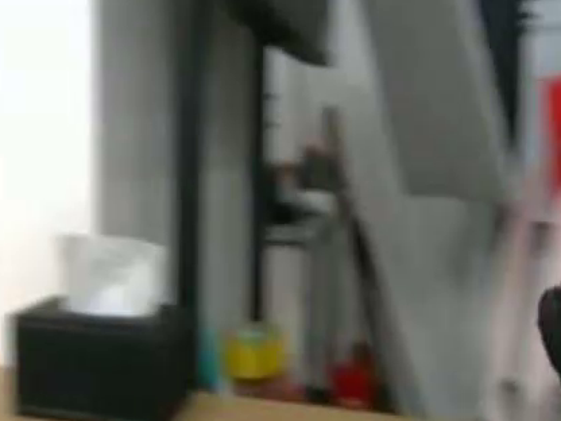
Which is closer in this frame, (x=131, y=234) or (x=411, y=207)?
(x=131, y=234)

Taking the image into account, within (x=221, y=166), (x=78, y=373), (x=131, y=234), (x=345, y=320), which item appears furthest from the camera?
(x=345, y=320)

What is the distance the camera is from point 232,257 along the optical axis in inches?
57.64

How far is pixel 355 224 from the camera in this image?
285.3 cm

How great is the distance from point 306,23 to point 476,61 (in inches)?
27.23

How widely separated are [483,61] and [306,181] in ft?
3.283

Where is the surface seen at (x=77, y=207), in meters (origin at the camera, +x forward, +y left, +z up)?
(0.915, 0.292, 0.004)

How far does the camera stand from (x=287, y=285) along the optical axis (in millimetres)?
2068

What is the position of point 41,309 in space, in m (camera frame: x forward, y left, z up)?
(0.796, 0.305, -0.094)

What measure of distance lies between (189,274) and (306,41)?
17.90 inches

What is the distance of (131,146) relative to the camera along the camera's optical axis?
1002 millimetres

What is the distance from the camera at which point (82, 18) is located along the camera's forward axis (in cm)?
90.1

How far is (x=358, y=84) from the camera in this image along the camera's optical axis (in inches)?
127.80

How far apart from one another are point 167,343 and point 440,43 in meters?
1.320

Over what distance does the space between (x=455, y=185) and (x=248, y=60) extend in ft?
2.723

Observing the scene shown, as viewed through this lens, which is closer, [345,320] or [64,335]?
[64,335]

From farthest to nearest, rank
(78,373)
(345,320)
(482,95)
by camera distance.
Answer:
1. (345,320)
2. (482,95)
3. (78,373)

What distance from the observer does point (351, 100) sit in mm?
3256

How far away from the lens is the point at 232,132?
143.4 cm

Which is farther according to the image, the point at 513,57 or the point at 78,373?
the point at 513,57

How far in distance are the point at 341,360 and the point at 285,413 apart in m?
2.298

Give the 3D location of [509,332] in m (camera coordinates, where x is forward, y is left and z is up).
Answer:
(0.440, -0.147, -0.061)

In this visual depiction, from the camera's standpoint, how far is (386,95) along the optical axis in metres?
2.183
